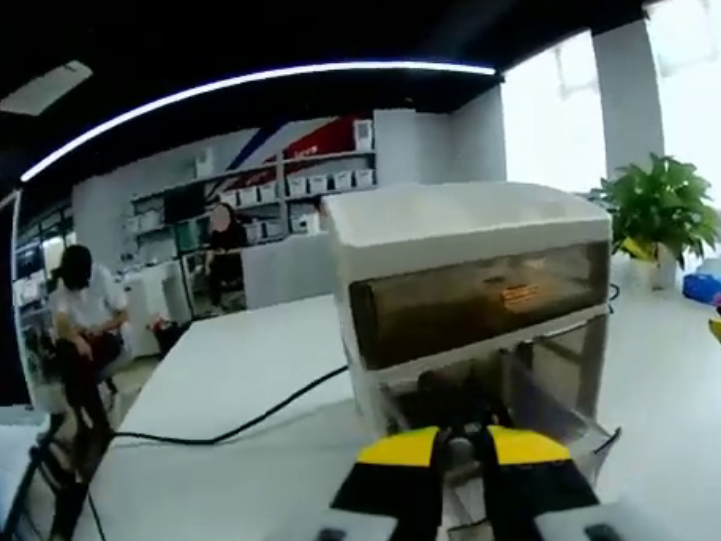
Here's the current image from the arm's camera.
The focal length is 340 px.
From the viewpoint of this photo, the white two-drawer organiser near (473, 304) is 8.4 in away.
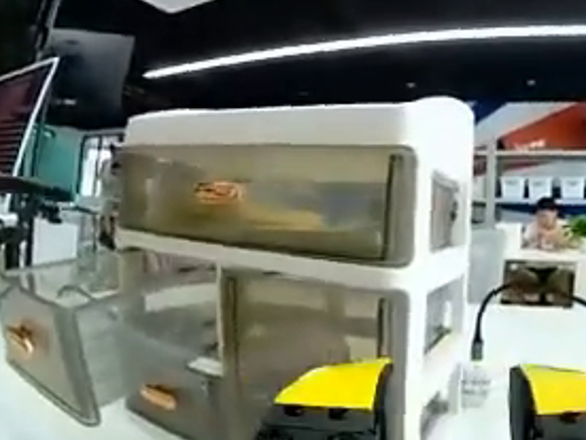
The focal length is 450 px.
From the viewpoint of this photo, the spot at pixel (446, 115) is 9.6 in away.
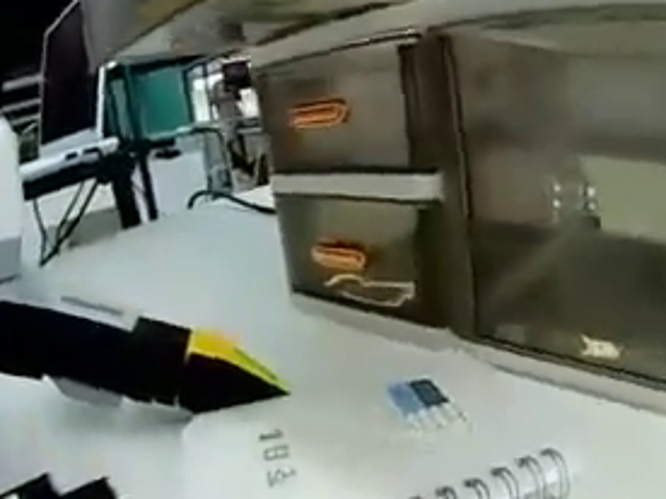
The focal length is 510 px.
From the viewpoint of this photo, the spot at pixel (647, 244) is 5.8 in away.
